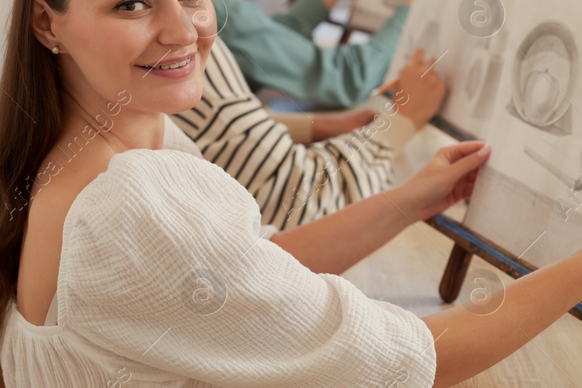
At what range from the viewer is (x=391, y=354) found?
0.80 meters

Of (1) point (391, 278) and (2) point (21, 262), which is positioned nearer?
(2) point (21, 262)

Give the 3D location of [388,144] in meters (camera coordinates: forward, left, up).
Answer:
(1.48, -0.17, 0.08)

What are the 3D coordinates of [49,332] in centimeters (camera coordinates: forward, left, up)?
(88, 23, -13)

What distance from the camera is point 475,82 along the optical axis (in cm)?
131

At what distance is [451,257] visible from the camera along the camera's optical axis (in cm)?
116

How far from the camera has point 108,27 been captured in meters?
0.91

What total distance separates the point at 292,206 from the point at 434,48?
0.35 m

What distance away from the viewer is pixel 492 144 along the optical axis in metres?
1.14

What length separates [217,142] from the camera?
142 centimetres

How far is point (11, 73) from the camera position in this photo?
968 mm

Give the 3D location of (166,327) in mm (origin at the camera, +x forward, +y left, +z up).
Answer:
(808, 112, -120)

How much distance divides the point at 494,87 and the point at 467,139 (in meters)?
0.09

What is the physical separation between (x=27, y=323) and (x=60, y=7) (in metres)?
0.33

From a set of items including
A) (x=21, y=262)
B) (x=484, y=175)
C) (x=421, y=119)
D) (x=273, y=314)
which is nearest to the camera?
(x=273, y=314)

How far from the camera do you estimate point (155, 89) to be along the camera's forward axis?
94cm

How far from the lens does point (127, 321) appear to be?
32.3 inches

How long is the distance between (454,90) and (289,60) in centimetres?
59

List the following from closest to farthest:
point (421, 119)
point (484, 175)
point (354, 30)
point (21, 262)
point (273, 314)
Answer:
point (273, 314) < point (21, 262) < point (484, 175) < point (421, 119) < point (354, 30)

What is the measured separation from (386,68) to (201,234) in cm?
127

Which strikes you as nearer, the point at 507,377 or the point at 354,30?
the point at 507,377

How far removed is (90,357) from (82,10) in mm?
348

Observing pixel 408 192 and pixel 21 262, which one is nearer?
pixel 21 262
